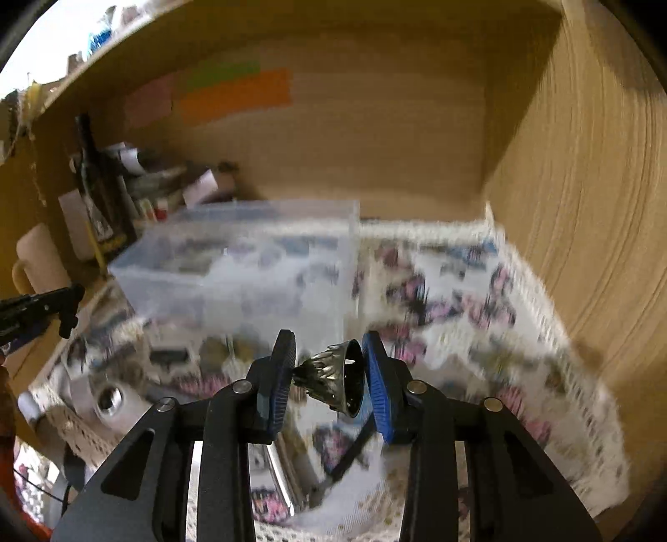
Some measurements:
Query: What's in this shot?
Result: A two-jaw gripper holds a small shiny metal piece in front of a wooden shelf with a patterned lace-edged cloth, a clear plastic bin and assorted clutter on the left.
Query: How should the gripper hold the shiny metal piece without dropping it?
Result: Keep a steady, moderate squeeze on its sides so it doesn't slip or twist.
Query: Please verify whether the lens is less than 20 cm from point (135, 162).
Result: no
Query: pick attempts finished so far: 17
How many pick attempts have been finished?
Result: 17 pick attempts
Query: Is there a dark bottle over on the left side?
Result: Yes, a dark bottle is standing at the left.
